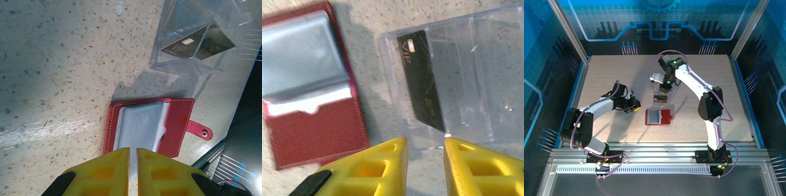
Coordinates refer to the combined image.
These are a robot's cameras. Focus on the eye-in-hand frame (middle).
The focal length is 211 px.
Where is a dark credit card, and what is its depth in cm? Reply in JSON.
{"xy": [422, 81], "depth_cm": 17.9}
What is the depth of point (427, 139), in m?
0.228
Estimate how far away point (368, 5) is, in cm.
20.7
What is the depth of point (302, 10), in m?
0.205
